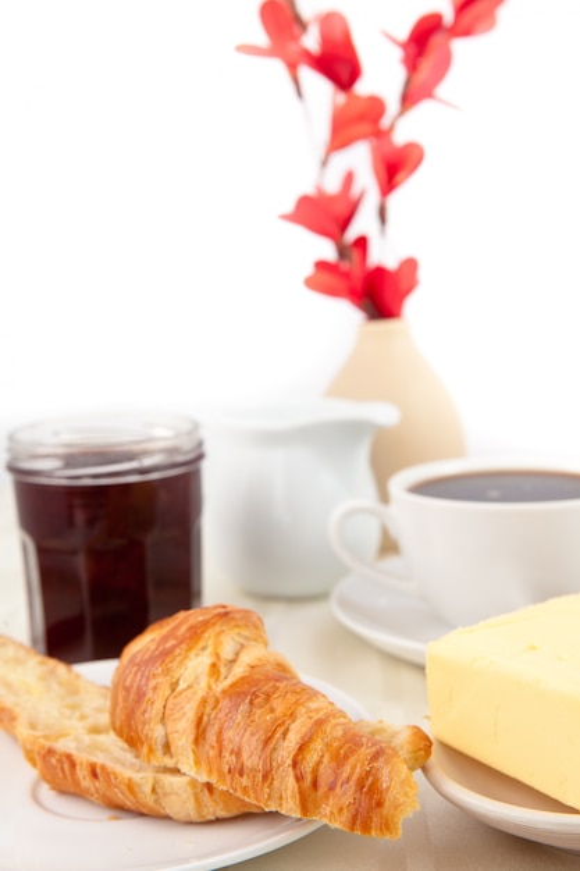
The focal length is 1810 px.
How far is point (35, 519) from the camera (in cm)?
81.4
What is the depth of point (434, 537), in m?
0.777
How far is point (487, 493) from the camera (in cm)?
80.8
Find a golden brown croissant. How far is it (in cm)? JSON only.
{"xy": [256, 725], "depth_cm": 62.0}
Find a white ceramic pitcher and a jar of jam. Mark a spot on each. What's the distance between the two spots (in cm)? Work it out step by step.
White ceramic pitcher: pixel (287, 490), depth ≈ 88.1 cm
Jar of jam: pixel (106, 526), depth ≈ 80.1 cm
Offset across the image ≈ 8.1 cm
Depth offset = 88.1 - 80.1 = 8.0 cm
Distance = √(offset across the image² + depth offset²) = √(8.1² + 8.0²) = 11.4 cm
